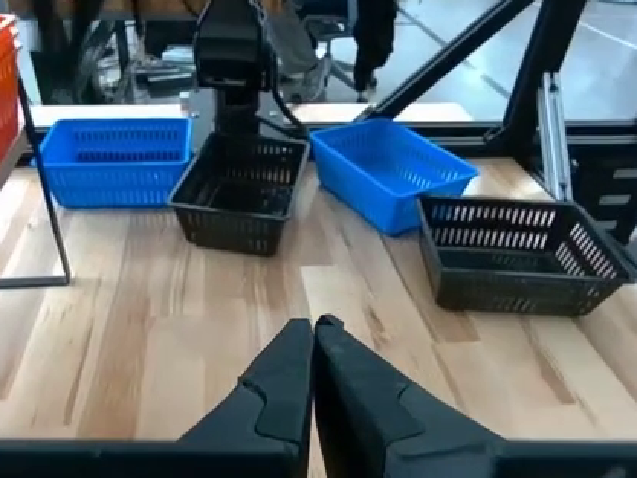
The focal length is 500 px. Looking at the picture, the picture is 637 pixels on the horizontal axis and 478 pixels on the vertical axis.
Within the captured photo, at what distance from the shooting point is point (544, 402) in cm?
35.9

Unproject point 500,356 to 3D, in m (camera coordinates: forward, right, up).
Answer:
(0.390, 0.139, -0.091)

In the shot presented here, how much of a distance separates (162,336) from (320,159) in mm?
276

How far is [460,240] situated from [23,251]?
0.417 metres

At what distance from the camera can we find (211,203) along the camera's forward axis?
53.1 cm

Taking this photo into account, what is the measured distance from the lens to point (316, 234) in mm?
501

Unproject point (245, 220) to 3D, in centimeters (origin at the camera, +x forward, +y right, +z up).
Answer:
(43.5, -6.6, 1.6)

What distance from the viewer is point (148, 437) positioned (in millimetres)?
304

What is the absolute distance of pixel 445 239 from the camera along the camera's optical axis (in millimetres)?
496

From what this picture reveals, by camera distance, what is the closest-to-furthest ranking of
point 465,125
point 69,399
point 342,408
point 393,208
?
point 342,408
point 69,399
point 393,208
point 465,125

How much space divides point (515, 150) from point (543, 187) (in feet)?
0.234

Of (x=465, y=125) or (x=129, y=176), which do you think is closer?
(x=129, y=176)

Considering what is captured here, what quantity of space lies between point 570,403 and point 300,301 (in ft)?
0.696

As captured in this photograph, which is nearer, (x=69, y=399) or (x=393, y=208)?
(x=69, y=399)

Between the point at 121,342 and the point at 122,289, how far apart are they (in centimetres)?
6.3

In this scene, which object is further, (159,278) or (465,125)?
(465,125)

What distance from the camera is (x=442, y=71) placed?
581 millimetres

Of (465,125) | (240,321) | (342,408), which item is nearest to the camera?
(342,408)

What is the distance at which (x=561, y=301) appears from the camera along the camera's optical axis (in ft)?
1.369

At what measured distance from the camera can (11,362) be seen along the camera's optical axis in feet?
1.108

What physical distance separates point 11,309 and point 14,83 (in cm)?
18.4

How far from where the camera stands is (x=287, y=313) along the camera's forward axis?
406 millimetres

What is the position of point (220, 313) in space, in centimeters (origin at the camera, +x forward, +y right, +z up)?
(39.9, -8.1, -6.1)
